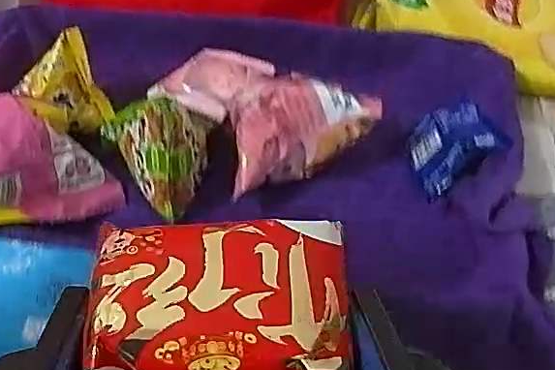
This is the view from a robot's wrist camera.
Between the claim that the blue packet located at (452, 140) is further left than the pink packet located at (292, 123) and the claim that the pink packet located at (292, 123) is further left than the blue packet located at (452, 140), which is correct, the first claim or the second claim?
the second claim
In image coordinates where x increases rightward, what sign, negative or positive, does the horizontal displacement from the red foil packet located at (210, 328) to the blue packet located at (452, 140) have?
positive
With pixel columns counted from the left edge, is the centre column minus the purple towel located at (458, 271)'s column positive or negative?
negative
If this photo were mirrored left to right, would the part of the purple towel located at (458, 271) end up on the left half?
yes
